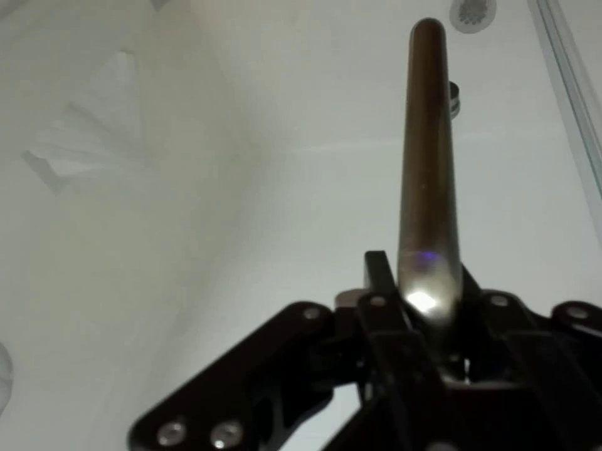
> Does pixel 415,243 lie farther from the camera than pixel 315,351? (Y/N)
Y
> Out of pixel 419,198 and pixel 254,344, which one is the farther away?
pixel 419,198
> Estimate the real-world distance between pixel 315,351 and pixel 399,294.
3.3cm
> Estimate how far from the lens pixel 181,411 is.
8.9cm
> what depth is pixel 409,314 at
12.9cm
